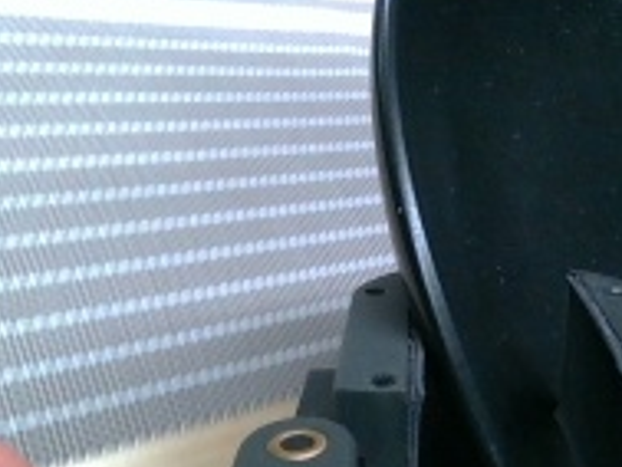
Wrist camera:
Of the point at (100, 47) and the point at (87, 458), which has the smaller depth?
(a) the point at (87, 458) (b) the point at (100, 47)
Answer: a
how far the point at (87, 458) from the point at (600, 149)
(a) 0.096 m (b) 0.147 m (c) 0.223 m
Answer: b
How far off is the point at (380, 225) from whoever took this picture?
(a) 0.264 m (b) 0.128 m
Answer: a
